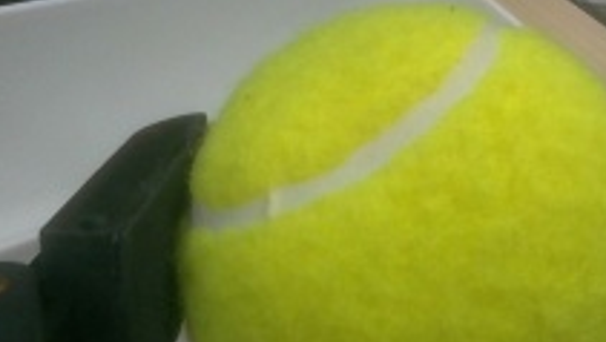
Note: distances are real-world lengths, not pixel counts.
The distance of the spot at pixel (x=277, y=1) from the spot at pixel (x=311, y=139) is about 20.1 centimeters.
The depth of the spot at pixel (x=277, y=1) is 25.0 centimeters.
The distance between the lens and the spot at pixel (x=311, y=139) is 6.0 centimeters.
Seen from the camera, of the spot at pixel (x=208, y=262) and the spot at pixel (x=348, y=4) the further one is the spot at pixel (x=348, y=4).
From where the picture was taken, the spot at pixel (x=64, y=242) is about 6.1 centimeters away.
The distance from the camera to the spot at pixel (x=96, y=122) is 24.4 centimeters.
